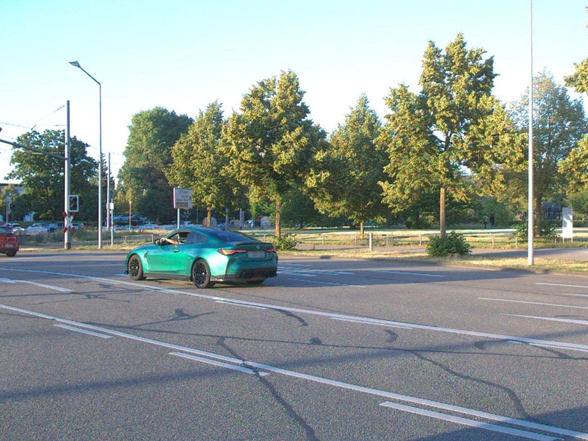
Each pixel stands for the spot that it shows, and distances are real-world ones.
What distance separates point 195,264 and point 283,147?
685 inches

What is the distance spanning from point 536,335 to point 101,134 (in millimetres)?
33309

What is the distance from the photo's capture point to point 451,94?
28.6 m

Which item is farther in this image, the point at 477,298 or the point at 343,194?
the point at 343,194

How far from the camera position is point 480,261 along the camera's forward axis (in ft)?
75.9

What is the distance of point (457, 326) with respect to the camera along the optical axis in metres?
9.25

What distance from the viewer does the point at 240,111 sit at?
3400 cm

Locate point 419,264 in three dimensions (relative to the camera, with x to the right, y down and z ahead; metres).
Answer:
(4.96, 1.65, 24.00)

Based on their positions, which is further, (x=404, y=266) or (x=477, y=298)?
(x=404, y=266)

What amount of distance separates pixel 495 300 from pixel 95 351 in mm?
8237

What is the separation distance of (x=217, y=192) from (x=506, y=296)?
3315 cm

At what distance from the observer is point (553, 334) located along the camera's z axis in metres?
8.58

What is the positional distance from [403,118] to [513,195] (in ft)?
31.5

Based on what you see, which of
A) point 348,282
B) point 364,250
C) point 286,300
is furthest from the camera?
point 364,250

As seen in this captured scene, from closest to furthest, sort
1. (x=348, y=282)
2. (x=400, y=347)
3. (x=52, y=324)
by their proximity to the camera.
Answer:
(x=400, y=347) < (x=52, y=324) < (x=348, y=282)

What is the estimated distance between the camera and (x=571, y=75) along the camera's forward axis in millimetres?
20924

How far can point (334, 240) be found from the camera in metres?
42.1

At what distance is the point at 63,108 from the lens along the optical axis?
1486 inches

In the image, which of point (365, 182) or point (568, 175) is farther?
point (365, 182)

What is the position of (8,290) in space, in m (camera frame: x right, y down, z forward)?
(-6.41, 1.51, 14.13)

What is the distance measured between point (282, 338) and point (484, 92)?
821 inches

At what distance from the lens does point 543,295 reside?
13328mm

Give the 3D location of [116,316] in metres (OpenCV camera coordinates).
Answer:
(-2.87, 1.48, 10.08)
